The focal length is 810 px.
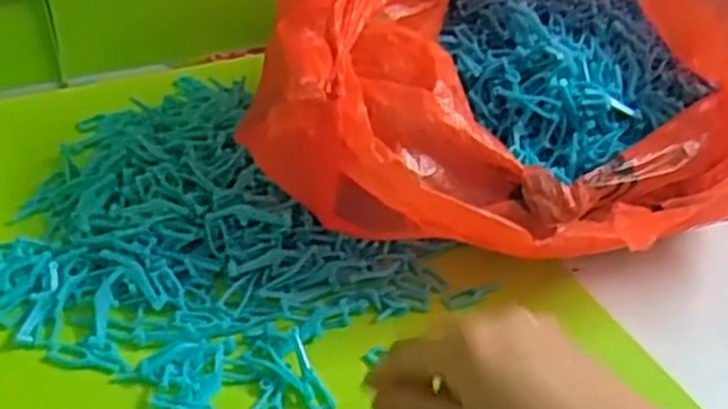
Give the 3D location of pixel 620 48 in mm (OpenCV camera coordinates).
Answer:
(196, -119, 609)

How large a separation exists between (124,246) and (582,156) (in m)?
0.307

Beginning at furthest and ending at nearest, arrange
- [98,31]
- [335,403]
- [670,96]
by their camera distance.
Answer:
[98,31] → [670,96] → [335,403]

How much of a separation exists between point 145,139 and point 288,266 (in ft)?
0.452

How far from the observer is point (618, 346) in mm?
471

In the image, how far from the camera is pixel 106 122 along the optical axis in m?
0.593

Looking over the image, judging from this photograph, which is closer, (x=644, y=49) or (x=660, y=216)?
(x=660, y=216)

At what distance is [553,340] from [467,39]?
33.0 centimetres

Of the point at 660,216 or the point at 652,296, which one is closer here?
the point at 660,216

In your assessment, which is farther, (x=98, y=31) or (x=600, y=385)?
(x=98, y=31)

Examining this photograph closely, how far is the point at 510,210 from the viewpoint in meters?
0.483

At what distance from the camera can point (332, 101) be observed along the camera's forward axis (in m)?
0.448

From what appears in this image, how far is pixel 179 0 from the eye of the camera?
2.656 ft

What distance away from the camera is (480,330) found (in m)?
0.334

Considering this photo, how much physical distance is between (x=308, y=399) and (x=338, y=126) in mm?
149

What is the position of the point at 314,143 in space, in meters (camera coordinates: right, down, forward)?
(-0.027, -0.034, 0.466)

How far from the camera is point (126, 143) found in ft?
1.835

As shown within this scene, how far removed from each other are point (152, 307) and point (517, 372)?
235 mm

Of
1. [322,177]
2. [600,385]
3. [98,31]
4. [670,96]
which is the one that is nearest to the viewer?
[600,385]

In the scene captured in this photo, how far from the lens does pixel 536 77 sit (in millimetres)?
589

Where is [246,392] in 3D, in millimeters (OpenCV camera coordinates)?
(-62, 101, 444)

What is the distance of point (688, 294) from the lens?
0.521 metres

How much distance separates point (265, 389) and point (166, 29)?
0.473 metres
